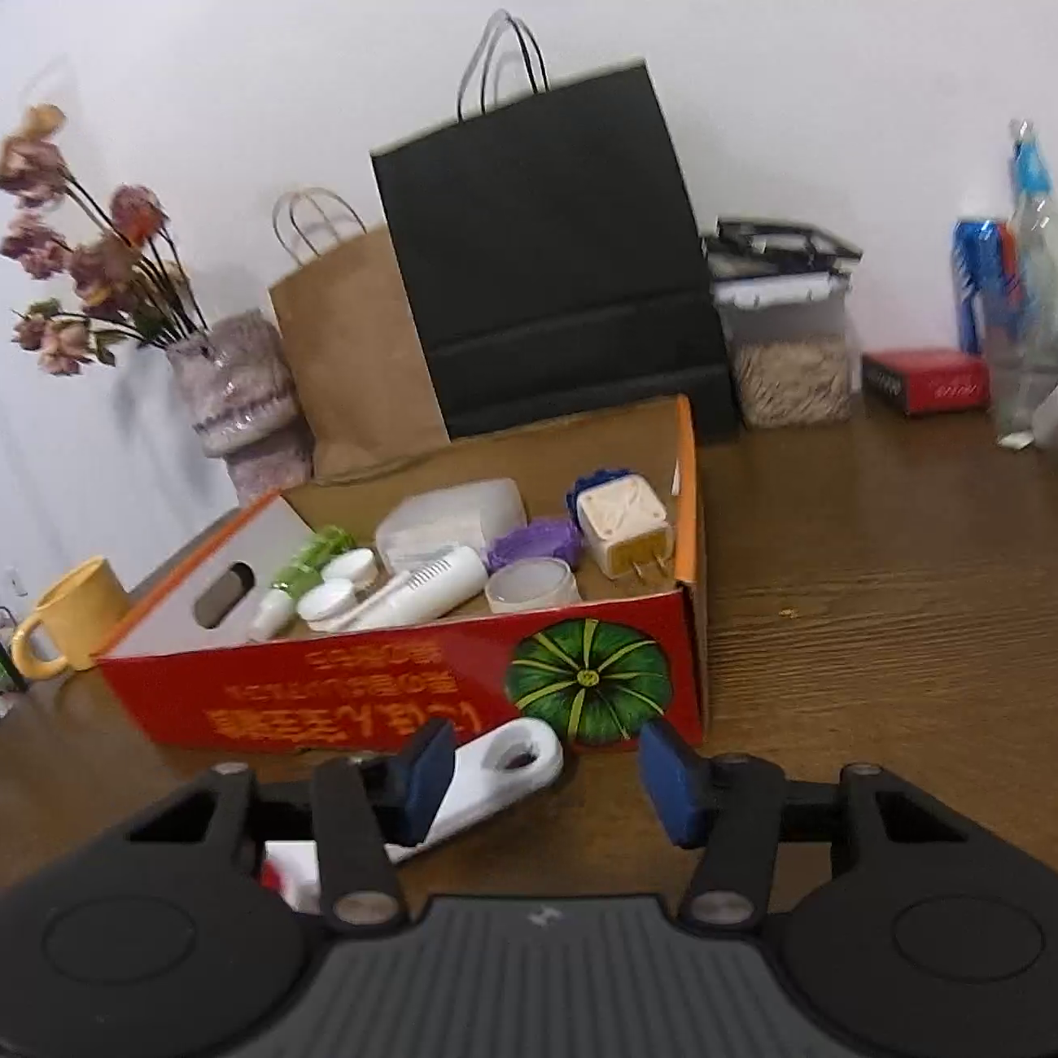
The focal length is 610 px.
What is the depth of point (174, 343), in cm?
54.2
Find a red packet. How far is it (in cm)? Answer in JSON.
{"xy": [924, 379], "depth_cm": 39.7}
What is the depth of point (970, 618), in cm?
22.2
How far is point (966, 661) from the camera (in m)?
0.204
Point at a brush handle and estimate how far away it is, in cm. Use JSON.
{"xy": [497, 774], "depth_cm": 20.2}
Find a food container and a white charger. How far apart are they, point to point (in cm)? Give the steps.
Food container: pixel (786, 326), depth ~ 41.9 cm
White charger: pixel (623, 526), depth ~ 31.1 cm
Offset in the image plane ~ 22.8 cm
Depth offset = 41.9 - 31.1 = 10.8 cm
Total distance = sqrt(offset in the image plane**2 + depth offset**2) = sqrt(22.8**2 + 10.8**2) = 25.2 cm
